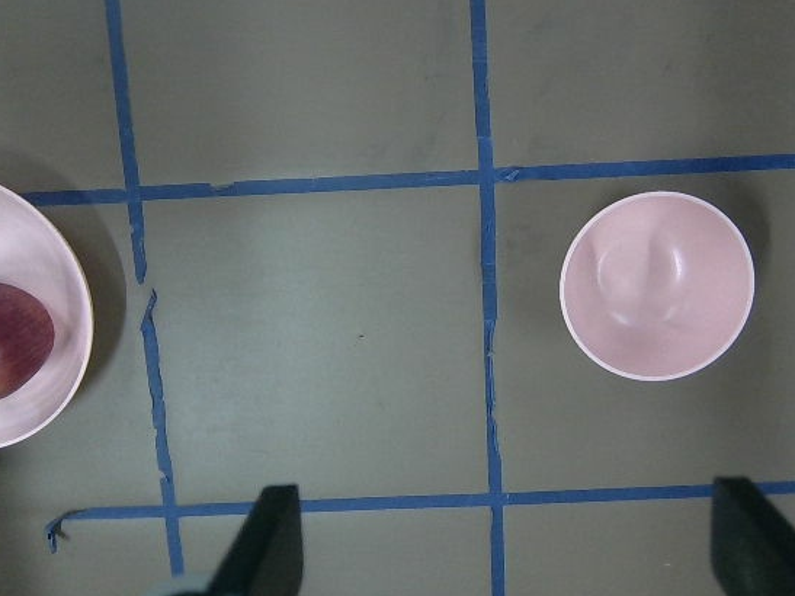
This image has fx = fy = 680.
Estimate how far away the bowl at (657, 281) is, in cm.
42.6
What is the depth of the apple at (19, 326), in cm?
46.3
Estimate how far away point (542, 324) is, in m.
0.474
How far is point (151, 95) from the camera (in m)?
0.451
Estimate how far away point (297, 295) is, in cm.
47.1
